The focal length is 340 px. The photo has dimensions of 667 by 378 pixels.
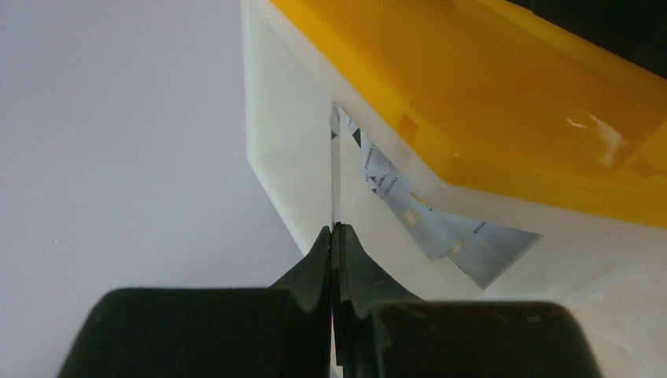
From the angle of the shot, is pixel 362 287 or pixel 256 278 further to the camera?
pixel 256 278

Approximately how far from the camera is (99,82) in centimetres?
24.9

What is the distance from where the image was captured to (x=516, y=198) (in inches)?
3.19

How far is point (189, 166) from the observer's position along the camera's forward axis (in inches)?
12.36

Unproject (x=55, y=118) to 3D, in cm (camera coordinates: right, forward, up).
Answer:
(-20.6, 24.4, 5.1)

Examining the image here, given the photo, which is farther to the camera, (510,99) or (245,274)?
(245,274)

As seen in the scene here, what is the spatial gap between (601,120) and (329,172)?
0.161m

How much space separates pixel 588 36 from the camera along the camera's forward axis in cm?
10.6

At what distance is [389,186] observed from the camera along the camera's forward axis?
0.207 meters

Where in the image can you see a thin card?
(334, 173)

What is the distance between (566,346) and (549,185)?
0.055 meters

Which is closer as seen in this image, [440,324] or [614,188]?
[440,324]

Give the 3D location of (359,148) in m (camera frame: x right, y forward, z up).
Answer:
(0.014, 0.238, 0.028)

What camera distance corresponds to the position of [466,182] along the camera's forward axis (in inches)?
3.14

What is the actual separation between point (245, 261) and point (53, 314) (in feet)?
0.593

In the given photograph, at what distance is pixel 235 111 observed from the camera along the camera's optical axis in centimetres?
31.4

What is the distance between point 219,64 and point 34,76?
125 mm

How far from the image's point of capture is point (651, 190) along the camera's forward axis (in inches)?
2.87
